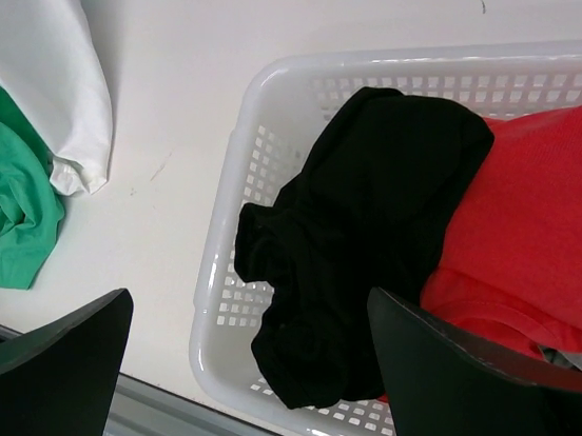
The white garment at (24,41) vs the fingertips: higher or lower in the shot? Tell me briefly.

In the shot, the white garment at (24,41) appears higher than the fingertips.

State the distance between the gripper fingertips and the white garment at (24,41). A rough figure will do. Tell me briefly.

Estimated at 45 centimeters.

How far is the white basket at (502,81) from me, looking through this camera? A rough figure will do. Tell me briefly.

Looks like 26 centimeters.

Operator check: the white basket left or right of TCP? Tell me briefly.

From what I can see, right.

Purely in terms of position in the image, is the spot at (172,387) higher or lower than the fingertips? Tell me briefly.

In the image, the spot at (172,387) appears lower than the fingertips.

